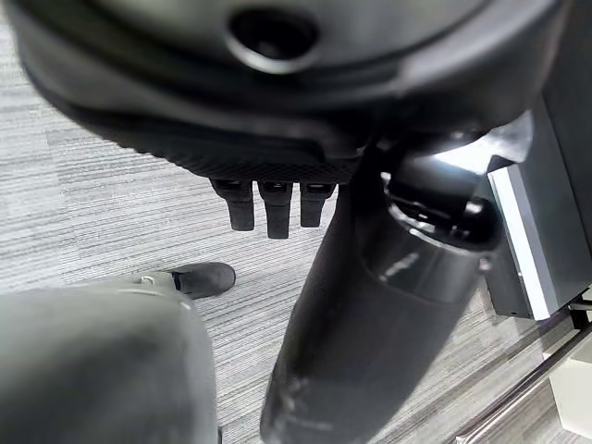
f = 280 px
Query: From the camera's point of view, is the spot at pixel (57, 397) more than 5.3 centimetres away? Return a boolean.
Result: true
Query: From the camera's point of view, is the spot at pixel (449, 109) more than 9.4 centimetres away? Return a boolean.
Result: false
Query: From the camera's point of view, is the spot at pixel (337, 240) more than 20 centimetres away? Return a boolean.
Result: false
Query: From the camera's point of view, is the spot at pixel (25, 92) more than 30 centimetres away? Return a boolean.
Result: true
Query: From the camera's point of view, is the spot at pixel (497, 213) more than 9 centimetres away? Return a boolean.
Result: false
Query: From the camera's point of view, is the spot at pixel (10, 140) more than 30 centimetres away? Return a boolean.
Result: true
